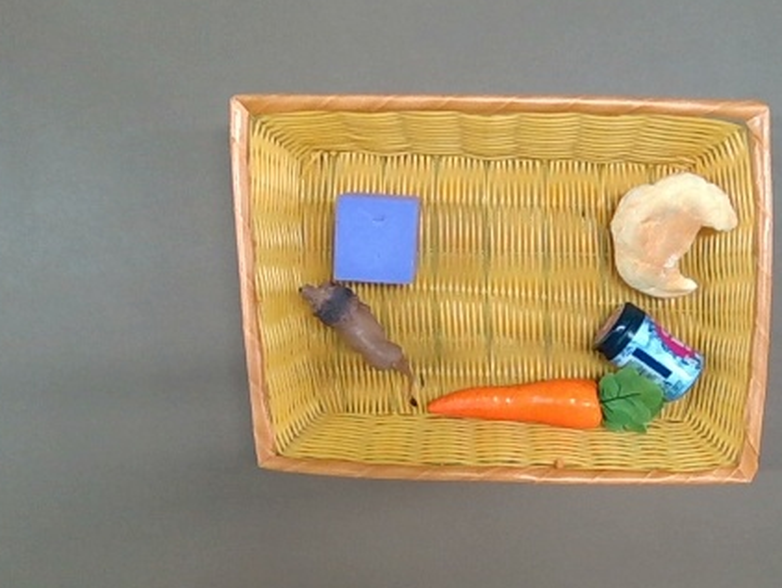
False or true: the yellow tray at pixel (519, 180) is not larger than the purple cube at pixel (375, 245) in real life?
false
If this image had been mistakenly mirrored left-to-right, on which side of the purple cube at pixel (375, 245) would the orange carrot appear, left or right?
left
Quick one: tapping the purple cube at pixel (375, 245) to move it farther from the orange carrot. left or right side, as seen in the image?
right
When the yellow tray at pixel (519, 180) is dragged toward the photo's centre, which side of it leads, left or right?
left
